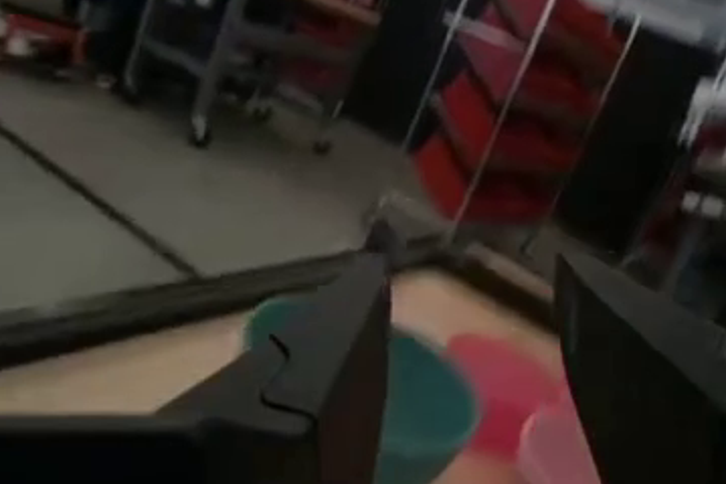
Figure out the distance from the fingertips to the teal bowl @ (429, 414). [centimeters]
34.5 cm

